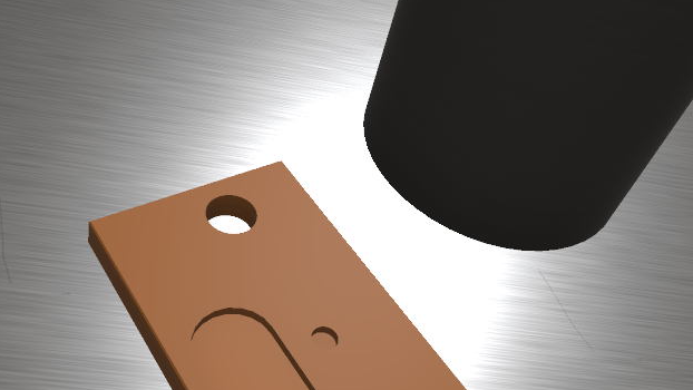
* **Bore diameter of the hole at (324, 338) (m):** 0.008 m
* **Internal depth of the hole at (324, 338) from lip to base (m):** 0.003 m
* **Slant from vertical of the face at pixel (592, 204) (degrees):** 1°
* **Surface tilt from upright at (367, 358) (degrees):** 90°
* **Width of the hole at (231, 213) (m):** 0.018 m
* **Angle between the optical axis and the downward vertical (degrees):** 46°
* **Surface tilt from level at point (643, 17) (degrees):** 90°
